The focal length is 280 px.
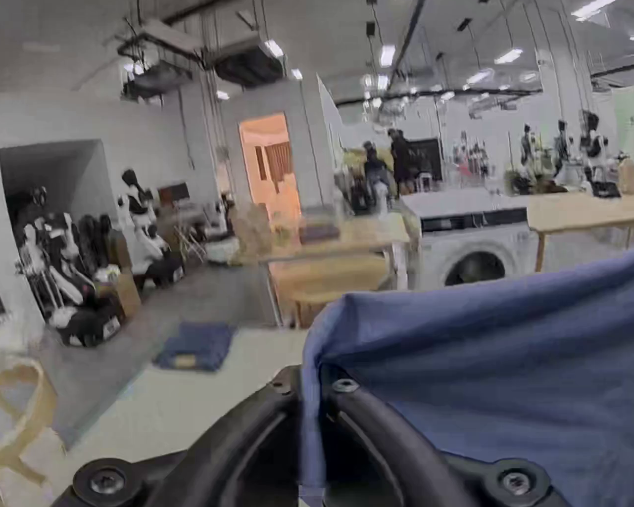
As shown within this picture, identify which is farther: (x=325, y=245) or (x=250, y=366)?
(x=325, y=245)

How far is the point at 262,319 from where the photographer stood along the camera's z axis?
2.26m

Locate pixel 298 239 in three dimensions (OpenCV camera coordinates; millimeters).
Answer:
(-105, -78, 1577)

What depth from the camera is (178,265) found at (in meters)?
3.40

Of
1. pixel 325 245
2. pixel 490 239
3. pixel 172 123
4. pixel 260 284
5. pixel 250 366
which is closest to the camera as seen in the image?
pixel 250 366

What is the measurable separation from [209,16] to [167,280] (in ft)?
18.05

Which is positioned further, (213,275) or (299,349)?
(213,275)

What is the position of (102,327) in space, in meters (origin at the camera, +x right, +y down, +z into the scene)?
(-1.927, 0.689, 2.008)

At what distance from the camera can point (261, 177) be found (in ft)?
20.69

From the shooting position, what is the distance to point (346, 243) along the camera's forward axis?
1414 mm

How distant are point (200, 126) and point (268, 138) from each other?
157.4cm

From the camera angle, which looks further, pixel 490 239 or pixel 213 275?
pixel 213 275

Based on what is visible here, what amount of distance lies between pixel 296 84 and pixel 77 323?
229.95 inches

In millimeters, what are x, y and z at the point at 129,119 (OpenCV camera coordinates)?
(-3438, -2442, 4037)

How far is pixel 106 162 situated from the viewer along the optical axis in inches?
142.47

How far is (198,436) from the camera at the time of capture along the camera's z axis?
1.857 ft

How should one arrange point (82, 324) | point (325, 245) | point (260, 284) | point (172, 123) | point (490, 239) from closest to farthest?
1. point (490, 239)
2. point (325, 245)
3. point (82, 324)
4. point (260, 284)
5. point (172, 123)

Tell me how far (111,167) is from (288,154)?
373.9 cm

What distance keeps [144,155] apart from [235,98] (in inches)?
96.90

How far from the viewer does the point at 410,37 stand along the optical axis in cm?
463.9

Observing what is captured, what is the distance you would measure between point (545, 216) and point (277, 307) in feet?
5.63

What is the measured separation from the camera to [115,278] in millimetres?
2413

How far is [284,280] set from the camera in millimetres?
1854
